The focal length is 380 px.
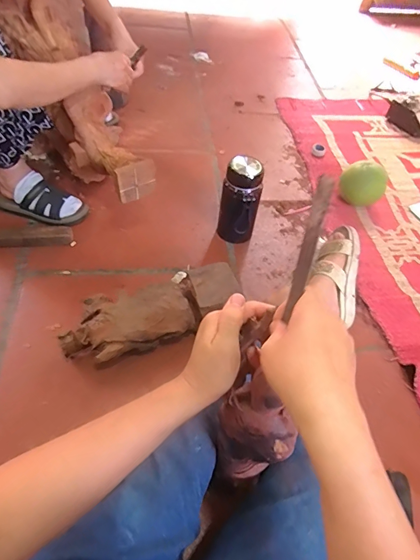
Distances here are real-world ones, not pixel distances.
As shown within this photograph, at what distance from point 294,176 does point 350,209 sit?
8.64 inches

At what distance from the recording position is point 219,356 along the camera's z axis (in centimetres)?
35.0

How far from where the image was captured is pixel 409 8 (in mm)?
2186

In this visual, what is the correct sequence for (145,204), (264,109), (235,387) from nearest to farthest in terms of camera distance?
(235,387), (145,204), (264,109)

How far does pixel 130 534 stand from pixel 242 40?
6.676 feet

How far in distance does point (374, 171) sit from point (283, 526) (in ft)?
3.163

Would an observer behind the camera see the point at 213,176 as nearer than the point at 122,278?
No

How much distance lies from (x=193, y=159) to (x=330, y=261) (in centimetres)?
64.2

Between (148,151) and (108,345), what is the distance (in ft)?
2.408

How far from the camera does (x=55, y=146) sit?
119.2cm

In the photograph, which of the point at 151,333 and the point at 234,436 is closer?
the point at 234,436

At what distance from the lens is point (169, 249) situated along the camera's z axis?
1.028 metres

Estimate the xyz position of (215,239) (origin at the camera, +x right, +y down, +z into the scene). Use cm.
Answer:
(1.6, -10.9, 105.1)

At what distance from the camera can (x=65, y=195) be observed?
3.380 ft

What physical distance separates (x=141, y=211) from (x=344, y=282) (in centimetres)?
58.7

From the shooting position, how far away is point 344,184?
3.749 feet

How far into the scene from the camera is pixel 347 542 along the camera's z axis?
9.21 inches

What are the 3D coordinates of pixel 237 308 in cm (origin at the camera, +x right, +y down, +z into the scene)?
(2.6, 2.8, 36.4)

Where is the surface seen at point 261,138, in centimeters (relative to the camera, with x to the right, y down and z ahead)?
(18.2, -49.1, 137.5)

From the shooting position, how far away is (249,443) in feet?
1.347

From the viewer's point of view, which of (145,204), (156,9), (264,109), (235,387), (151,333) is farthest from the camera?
(156,9)

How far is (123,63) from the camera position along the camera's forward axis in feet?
2.929

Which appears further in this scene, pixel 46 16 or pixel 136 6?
pixel 136 6
